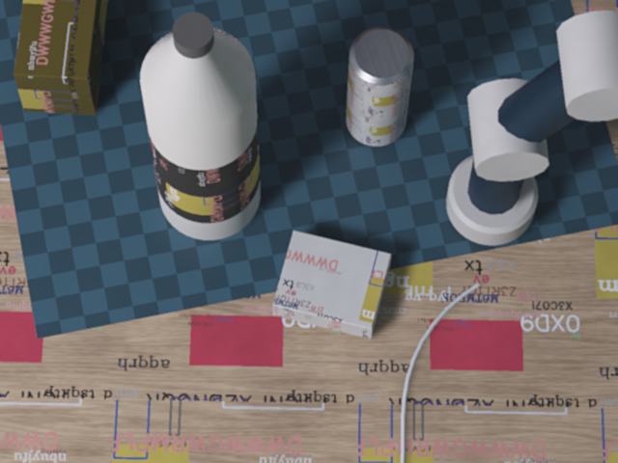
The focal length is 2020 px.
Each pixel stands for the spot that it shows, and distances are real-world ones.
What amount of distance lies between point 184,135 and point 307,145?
0.26m

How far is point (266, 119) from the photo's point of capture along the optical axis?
5.856 ft

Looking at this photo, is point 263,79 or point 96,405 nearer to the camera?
point 96,405

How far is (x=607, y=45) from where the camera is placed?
58.34 inches

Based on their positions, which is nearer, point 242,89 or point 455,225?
point 242,89

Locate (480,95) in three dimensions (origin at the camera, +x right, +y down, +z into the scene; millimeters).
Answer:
(135, -108, 1597)

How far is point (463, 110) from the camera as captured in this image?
178.9 cm

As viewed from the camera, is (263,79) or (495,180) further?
(263,79)

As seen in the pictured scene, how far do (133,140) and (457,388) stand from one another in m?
0.36

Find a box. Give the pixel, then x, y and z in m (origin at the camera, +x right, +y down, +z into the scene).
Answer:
(331, 285), at (0.019, 0.045, 1.700)

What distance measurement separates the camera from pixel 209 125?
152.5cm

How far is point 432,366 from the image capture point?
170.4 cm

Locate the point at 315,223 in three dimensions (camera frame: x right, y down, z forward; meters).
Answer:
(0.005, -0.007, 1.749)

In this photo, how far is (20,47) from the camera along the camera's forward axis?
5.661 ft

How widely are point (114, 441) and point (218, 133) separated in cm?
30.0

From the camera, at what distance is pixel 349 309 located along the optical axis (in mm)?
1692

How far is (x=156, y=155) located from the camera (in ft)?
5.32

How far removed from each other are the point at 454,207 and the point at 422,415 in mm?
179
